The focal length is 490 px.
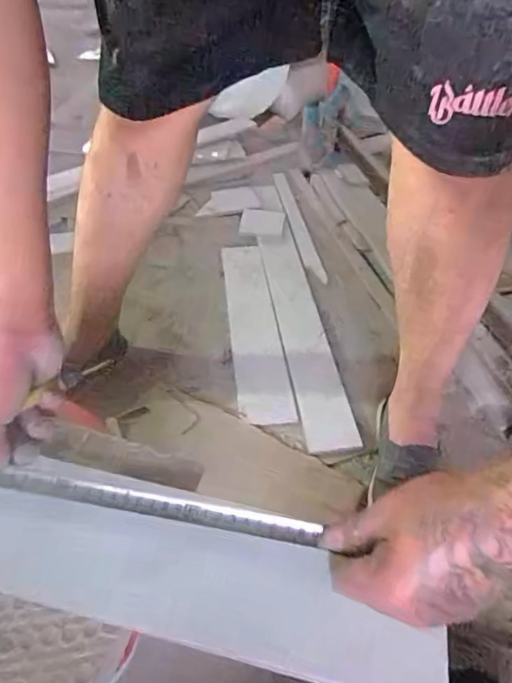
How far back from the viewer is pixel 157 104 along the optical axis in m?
0.539

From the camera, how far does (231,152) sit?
134.4 cm

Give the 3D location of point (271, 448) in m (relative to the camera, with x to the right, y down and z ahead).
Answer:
(0.023, 0.163, 0.744)

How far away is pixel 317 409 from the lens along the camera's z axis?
0.780m

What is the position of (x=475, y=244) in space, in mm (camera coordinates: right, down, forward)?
(227, -100, 503)

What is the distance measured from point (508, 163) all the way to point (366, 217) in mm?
702

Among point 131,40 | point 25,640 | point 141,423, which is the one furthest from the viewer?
point 141,423

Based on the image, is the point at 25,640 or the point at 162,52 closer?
the point at 25,640

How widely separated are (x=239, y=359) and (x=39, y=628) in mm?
568

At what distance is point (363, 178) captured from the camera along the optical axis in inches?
46.32

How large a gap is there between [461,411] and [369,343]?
0.681 ft

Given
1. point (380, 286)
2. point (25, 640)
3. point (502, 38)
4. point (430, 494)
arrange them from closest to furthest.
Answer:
point (430, 494) < point (25, 640) < point (502, 38) < point (380, 286)

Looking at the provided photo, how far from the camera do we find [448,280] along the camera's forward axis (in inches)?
21.05

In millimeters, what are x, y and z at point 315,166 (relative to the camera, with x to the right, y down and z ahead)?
(157, -467, 1296)

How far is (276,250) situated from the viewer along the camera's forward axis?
108.5cm

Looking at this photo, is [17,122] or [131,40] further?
[131,40]

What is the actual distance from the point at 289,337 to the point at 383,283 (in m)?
0.263

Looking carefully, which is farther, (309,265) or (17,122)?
(309,265)

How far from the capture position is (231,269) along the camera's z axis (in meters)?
1.026

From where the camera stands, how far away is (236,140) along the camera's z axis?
4.455ft

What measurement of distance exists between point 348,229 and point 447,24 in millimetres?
746

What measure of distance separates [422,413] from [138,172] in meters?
0.492

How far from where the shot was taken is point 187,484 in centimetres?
41.1
